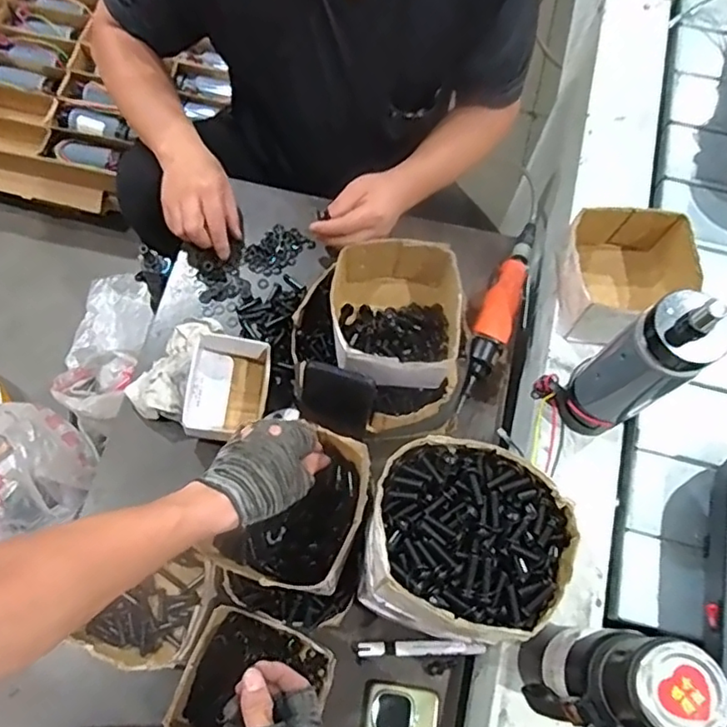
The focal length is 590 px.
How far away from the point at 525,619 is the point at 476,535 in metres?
0.071

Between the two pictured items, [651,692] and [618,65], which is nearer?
[651,692]

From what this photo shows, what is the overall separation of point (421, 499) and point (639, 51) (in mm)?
834

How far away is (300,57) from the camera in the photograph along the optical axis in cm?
89.5

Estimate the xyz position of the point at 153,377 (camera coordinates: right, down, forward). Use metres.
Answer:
(-0.264, 0.021, 0.724)

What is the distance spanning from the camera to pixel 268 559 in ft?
1.881

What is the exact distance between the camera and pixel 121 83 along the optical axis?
0.865 meters

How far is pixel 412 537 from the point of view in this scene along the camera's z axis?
456 millimetres

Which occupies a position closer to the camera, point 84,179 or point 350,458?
point 350,458

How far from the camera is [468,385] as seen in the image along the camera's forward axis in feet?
2.436

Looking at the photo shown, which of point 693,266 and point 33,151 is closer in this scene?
point 693,266

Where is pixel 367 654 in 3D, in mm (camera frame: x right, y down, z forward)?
(4, 328, 626)

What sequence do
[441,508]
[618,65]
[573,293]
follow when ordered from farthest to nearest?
[618,65] → [573,293] → [441,508]

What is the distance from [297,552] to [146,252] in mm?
482

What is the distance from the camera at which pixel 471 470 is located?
47.7 cm

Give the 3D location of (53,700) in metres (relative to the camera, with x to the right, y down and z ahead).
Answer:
(-0.341, 0.372, 0.595)

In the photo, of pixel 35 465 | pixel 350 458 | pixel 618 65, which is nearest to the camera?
pixel 350 458

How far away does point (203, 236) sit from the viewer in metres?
0.811

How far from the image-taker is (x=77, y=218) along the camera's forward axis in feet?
5.087

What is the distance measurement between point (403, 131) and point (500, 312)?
34.4cm

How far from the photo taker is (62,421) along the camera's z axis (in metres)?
1.249

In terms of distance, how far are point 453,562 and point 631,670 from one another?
0.444 ft

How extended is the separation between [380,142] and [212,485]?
0.645m
